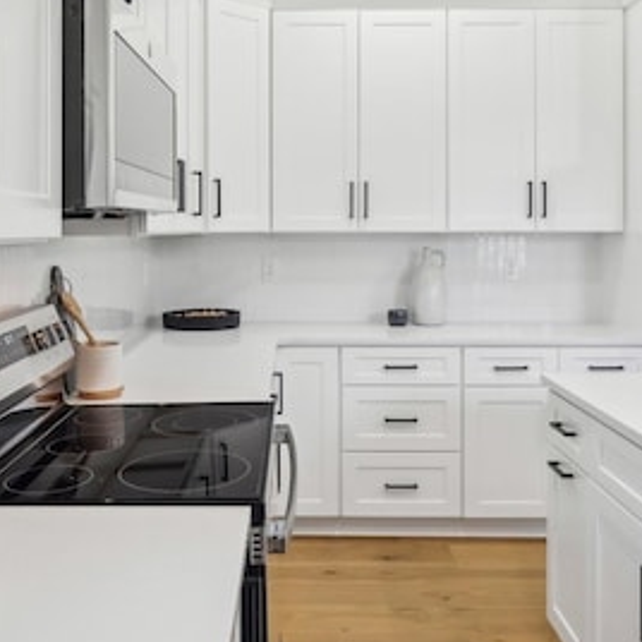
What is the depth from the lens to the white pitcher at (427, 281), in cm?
381.8
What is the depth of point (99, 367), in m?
2.201
